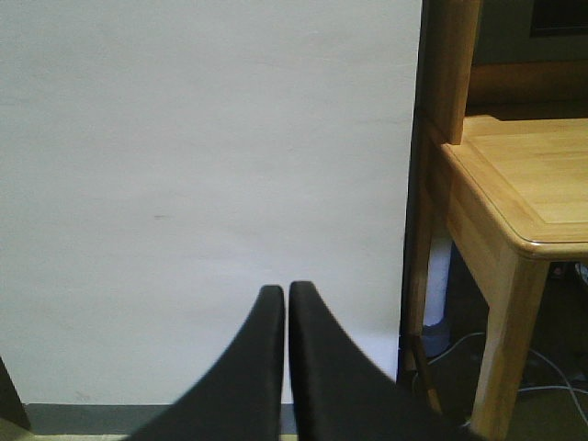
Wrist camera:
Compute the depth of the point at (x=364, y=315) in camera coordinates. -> It's about 93.6 cm away.
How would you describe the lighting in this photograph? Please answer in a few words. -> Dim, soft and fairly even
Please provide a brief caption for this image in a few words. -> White wall beside a wooden desk
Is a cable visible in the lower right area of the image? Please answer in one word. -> Yes
